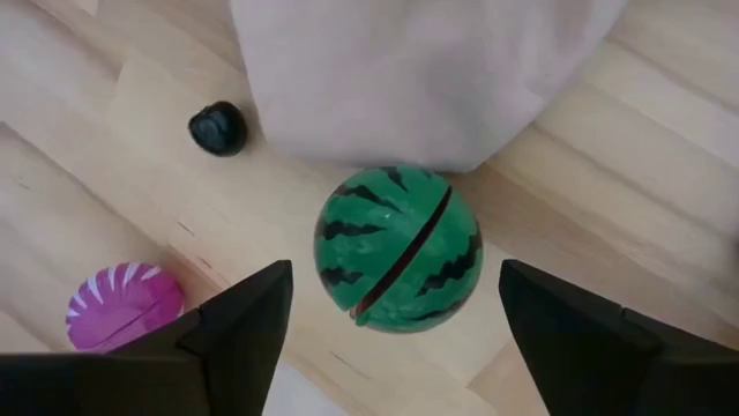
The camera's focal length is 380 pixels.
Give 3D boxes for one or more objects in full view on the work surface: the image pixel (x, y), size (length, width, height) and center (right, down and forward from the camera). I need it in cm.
green toy watermelon: [396, 247]; [5.7, 5.1, 6.2]; [1.4, 0.9, 14.9] cm
small black object: [221, 128]; [2.3, 2.2, 2.3]; [-6.8, -3.7, 18.1] cm

